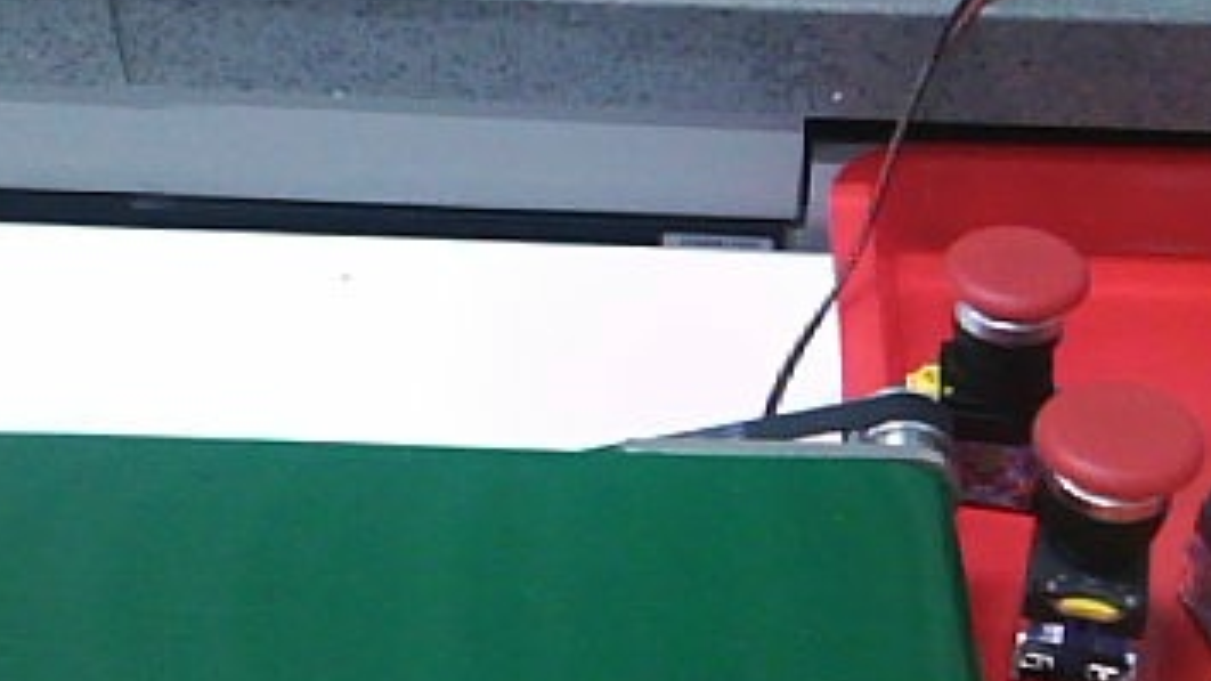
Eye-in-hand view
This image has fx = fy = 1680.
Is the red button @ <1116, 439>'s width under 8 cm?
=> Yes.
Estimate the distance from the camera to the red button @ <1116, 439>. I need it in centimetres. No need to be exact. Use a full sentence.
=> In this image, the depth of the red button @ <1116, 439> is roughly 38 cm.
